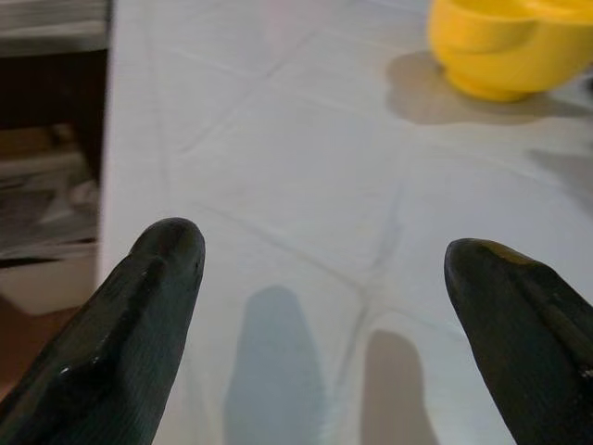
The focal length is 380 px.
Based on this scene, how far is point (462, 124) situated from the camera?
8.66 inches

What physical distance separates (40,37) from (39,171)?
2.321 feet

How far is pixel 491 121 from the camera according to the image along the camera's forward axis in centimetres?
22.4

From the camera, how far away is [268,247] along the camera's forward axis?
0.492ft

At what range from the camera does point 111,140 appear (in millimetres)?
193

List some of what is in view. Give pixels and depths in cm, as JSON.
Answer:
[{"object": "bowl", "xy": [505, 45], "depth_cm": 19.6}]

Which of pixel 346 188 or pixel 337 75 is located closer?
pixel 346 188

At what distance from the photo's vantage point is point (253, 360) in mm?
118

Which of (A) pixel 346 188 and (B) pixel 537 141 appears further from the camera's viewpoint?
(B) pixel 537 141

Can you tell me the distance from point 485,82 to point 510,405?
0.20m

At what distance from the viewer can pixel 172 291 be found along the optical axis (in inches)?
3.00

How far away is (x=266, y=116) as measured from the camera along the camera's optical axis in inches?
8.46

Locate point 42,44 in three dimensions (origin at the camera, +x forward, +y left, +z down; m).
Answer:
(0.286, 0.197, -0.136)

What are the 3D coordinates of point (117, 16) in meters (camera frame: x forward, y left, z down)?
(0.307, 0.150, -0.169)

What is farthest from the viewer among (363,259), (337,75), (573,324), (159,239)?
(337,75)

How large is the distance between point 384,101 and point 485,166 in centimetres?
7.4

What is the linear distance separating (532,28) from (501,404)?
0.19 m

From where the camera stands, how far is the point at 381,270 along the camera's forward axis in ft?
0.48
